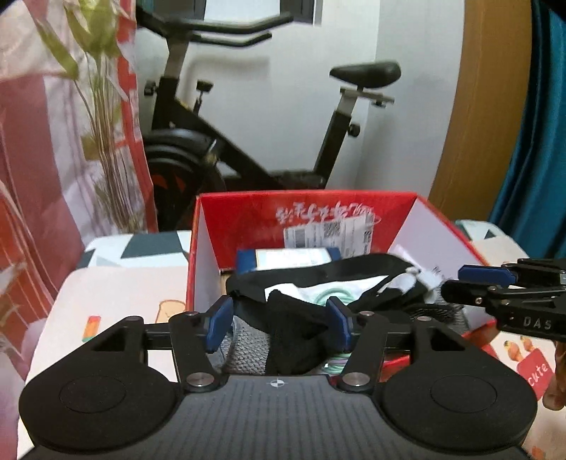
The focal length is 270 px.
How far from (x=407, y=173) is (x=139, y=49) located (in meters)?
1.100

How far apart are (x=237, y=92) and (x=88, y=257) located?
2.776ft

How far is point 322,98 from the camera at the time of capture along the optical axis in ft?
3.252

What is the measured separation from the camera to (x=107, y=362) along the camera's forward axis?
0.056m

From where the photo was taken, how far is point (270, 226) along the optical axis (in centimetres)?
32.0

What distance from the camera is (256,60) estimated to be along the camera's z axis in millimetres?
864

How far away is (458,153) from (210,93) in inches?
35.56

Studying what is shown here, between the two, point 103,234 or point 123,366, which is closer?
point 123,366

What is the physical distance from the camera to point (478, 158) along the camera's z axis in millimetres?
594

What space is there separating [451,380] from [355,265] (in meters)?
0.249

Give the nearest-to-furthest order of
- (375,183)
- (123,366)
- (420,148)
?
(123,366), (420,148), (375,183)

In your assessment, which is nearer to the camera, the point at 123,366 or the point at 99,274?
the point at 123,366

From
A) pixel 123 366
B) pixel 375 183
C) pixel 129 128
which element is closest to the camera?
pixel 123 366

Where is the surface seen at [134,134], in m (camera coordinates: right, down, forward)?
(-0.370, -0.266, 0.571)

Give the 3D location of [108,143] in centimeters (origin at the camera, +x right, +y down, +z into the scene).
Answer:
(-35.4, -19.7, 44.3)

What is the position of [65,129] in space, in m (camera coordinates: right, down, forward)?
(-0.336, -0.173, 0.291)

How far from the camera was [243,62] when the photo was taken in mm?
861

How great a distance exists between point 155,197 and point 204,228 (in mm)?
656

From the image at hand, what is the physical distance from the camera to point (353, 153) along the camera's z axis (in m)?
1.173

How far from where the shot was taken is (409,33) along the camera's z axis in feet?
2.117

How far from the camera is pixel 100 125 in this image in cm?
39.8

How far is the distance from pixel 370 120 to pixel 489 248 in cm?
81.0
